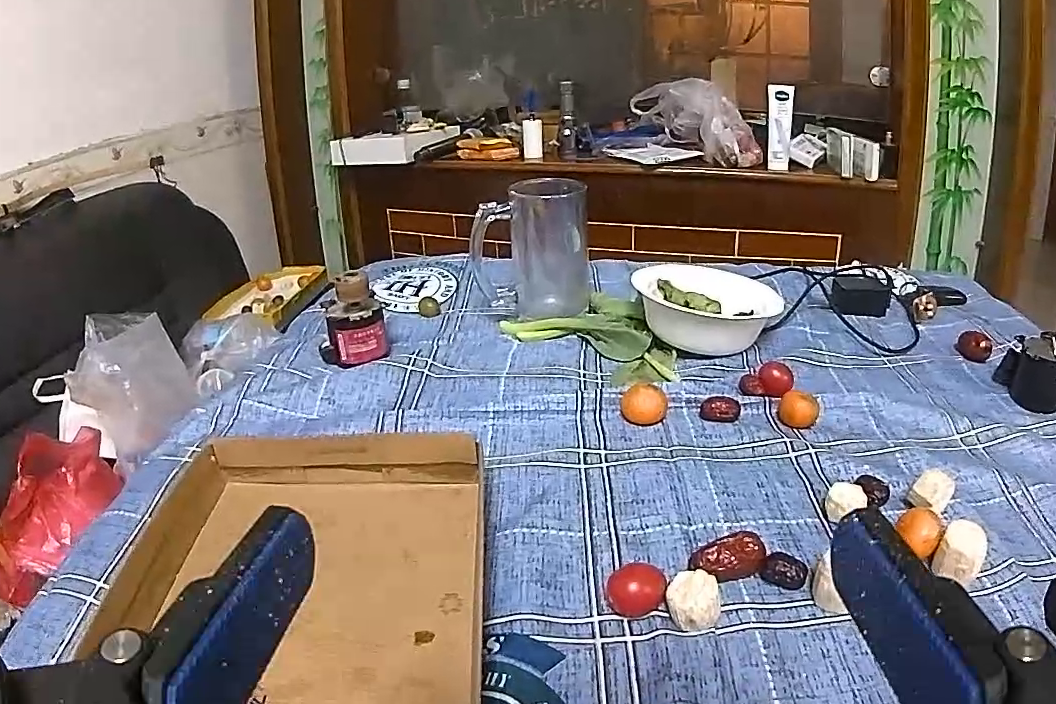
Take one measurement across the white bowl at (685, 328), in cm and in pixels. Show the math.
Actual size ≈ 11.8 cm
Edges: (640, 295), (765, 326)
Apparent size = sqrt((765 - 640)^2 + (326 - 295)^2) = 129 px
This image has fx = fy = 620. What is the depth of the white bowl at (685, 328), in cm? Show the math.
Depth = focal length * actual size / apparent size = 620 * 11.8 / 129 = 56.7 cm
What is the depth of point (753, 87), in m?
1.159
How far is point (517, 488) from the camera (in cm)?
40.6
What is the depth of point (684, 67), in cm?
117.9
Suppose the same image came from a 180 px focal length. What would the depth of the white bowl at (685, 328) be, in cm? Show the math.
Depth = focal length * actual size / apparent size = 180 * 11.8 / 129 = 16.5 cm
